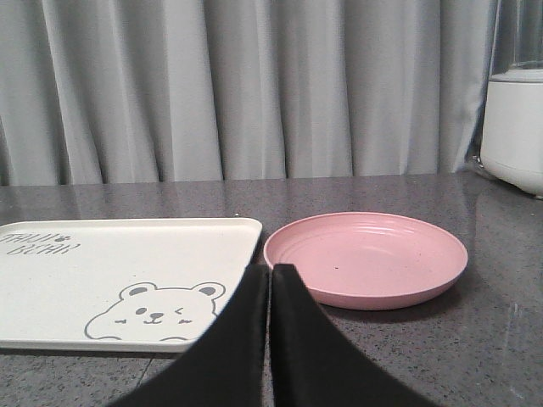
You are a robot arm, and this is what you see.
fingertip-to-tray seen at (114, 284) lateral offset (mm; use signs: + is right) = -158
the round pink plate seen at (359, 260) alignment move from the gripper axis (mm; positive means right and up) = 98, -160
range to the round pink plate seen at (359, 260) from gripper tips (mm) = 343
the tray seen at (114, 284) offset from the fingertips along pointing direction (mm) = 272
